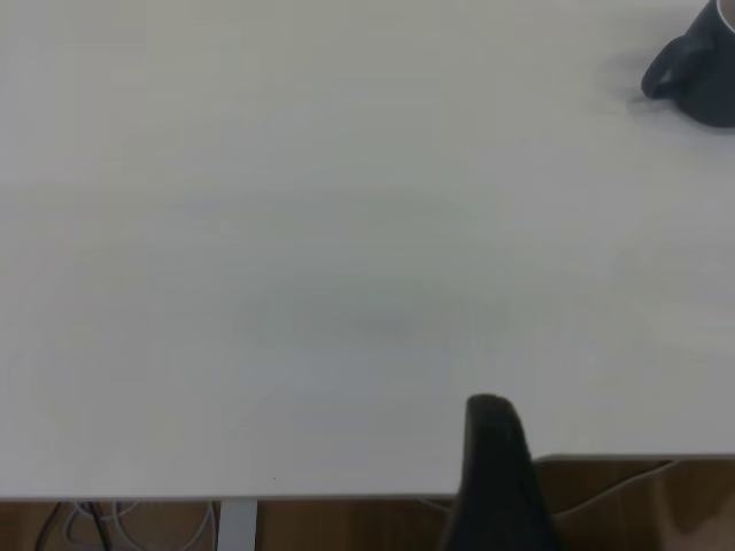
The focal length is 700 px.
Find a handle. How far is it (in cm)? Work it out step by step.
Position in the image: (682, 52)
Endpoints: (647, 95), (697, 37)
Apparent span = √((697 - 647)² + (95 - 37)²) = 77 px
Actual span ≈ 5.8 cm
Depth = focal length · actual span / apparent span = 700 · 5.8 / 77 = 52.7 cm
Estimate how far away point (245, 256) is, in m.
0.529
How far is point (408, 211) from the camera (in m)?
0.549
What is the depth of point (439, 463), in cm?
10.2
